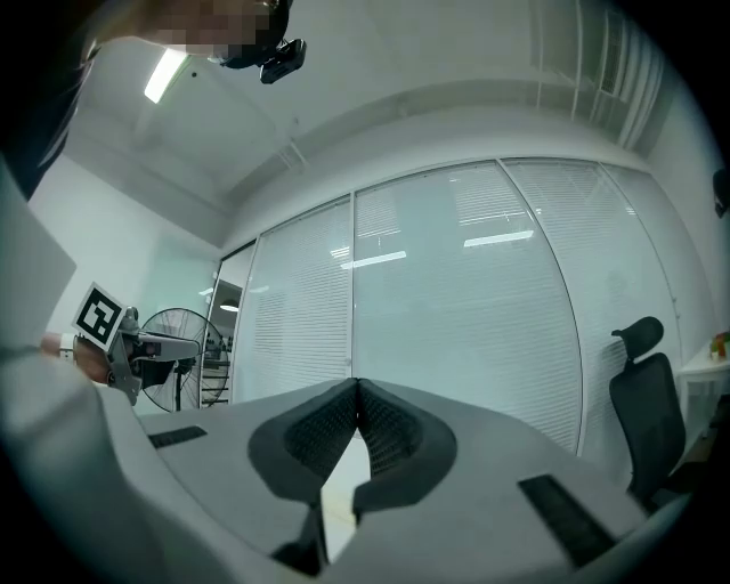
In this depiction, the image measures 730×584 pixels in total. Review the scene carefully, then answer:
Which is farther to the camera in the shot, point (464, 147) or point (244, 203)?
point (244, 203)

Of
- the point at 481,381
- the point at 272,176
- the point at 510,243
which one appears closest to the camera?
the point at 481,381

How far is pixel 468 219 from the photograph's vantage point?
831mm

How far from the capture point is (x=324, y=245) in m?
1.17

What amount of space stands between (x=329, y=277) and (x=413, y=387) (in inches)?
29.97

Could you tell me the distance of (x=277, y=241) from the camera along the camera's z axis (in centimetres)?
144.2

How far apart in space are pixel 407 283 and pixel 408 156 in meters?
1.15

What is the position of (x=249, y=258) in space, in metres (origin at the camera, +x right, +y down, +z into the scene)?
(-1.251, -0.360, 1.645)

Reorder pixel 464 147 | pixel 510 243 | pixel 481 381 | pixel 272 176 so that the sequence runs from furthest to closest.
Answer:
pixel 272 176
pixel 464 147
pixel 510 243
pixel 481 381

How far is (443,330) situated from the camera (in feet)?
2.33

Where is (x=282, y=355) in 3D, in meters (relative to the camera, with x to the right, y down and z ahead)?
(-0.524, 0.404, 0.997)

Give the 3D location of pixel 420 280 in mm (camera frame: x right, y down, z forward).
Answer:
(273, -57, 827)

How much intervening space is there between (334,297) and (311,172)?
1.60 meters

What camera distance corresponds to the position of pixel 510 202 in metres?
0.76

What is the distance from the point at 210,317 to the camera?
1.67 meters

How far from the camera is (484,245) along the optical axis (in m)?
0.75

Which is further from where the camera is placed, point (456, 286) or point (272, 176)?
point (272, 176)

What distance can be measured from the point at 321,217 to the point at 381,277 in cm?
79.4

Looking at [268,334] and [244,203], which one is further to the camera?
[244,203]

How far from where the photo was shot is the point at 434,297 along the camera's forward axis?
77.5 cm

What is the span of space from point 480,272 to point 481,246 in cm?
14.2

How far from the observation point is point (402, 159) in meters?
1.22

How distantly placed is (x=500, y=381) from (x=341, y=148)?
2446 mm
